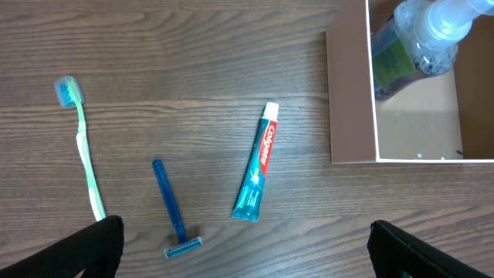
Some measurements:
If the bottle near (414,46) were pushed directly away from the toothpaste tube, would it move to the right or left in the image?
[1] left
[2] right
[2]
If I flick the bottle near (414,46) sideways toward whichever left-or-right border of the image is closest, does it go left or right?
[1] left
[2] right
[2]
